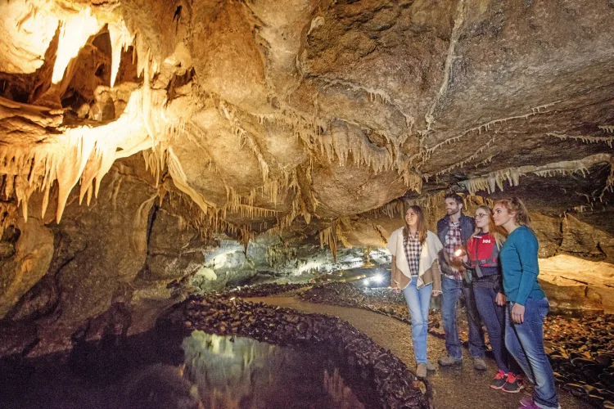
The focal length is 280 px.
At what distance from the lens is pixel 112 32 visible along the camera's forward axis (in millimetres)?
3906

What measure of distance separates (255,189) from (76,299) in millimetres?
5149

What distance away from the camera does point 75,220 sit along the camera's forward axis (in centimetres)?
666

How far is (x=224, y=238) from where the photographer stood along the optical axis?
10.9 m

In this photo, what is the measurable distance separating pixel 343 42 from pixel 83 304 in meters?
8.25

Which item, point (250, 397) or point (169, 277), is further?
point (169, 277)

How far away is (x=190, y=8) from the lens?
146 inches

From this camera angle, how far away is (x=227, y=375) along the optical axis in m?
5.39

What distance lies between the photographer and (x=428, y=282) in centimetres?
377

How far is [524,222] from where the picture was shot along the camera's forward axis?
9.84ft

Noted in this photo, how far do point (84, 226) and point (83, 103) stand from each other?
10.6ft

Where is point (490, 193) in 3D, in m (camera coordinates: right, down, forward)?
(4.02, -0.24, 6.24)

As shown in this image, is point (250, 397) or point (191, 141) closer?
point (250, 397)

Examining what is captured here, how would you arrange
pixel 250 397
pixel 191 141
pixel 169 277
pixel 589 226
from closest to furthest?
pixel 250 397, pixel 191 141, pixel 589 226, pixel 169 277

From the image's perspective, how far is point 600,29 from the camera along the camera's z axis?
2881 mm

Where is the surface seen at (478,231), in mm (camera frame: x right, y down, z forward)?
(2230, 357, 3705)

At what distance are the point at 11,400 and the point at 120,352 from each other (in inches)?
85.8

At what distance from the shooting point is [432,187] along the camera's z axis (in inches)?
260

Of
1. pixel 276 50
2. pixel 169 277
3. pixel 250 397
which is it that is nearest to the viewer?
pixel 276 50

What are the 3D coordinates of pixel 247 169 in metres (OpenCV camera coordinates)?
(-1.25, -0.73, 5.98)

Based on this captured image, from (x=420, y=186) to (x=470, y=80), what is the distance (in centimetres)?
281

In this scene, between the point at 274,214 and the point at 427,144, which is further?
the point at 274,214

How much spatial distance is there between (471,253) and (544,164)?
3.03 metres
